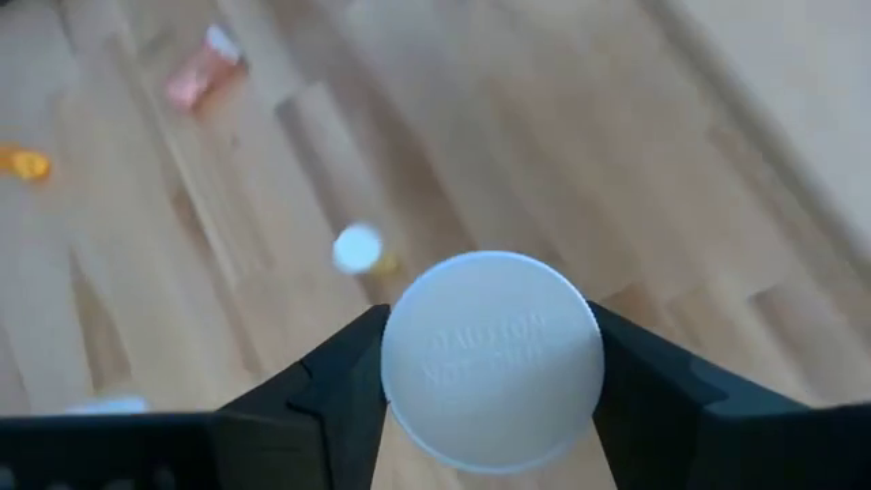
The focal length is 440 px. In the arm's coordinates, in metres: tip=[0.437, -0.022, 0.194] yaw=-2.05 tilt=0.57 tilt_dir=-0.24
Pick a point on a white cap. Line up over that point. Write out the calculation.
White cap: at (494, 358)
Going straight down, the gripper lands at: (487, 320)
Error right in the image ≈ 0.003 m
Error up in the image ≈ -0.008 m
Image right, in the arm's axes = (cos(yaw), sin(yaw)) = (cos(-2.05), sin(-2.05)) = (-0.461, -0.887)
Image up, in the arm's axes = (-sin(yaw), cos(yaw)) = (0.887, -0.461)
Move = error right × image right + error up × image up = 0.003 × (-0.461, -0.887) + (-0.008) × (0.887, -0.461) = (-0.008, 0.001) m
Target = tip + move = (0.437, -0.022) + (-0.008, 0.001) = (0.429, -0.021) m
Length of the move = √((-0.008)² + 0.001²) = 0.008 m
Lined up before the move (within 0.02 m)? 0.008 < 0.02, so yes
